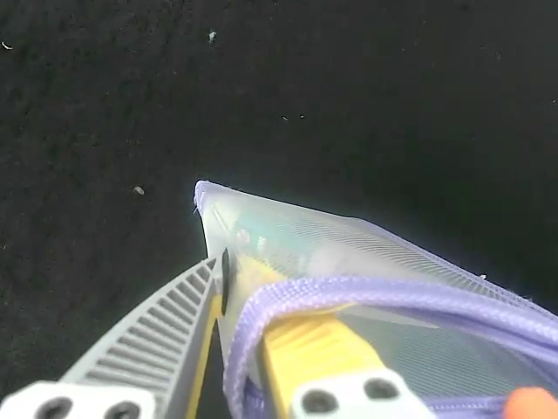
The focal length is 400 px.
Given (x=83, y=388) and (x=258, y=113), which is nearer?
(x=83, y=388)

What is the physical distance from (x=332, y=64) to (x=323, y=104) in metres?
0.03

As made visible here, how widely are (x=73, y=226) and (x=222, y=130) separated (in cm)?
12.4

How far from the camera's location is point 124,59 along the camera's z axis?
28.8 centimetres

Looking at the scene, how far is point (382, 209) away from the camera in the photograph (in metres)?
0.32

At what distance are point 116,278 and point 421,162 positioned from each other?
0.822 feet

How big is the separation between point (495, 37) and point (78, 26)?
33.4 cm

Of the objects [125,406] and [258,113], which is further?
[258,113]

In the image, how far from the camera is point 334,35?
316mm

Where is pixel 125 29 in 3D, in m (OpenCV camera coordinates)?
(-0.104, -0.126, 0.289)

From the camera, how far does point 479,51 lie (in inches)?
13.27

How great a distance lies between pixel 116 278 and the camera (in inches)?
10.95

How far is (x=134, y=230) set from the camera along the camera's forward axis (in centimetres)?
28.2

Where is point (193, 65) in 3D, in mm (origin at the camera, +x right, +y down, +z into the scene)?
(-56, -102, 295)

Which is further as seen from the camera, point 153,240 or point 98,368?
point 153,240

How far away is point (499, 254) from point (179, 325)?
318mm

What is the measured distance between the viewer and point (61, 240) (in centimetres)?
27.3

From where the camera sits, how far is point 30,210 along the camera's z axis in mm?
271

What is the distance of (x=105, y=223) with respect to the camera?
0.28 metres

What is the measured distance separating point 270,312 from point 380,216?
23.5cm

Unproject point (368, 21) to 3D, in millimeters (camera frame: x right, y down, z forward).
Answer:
(80, -147, 321)
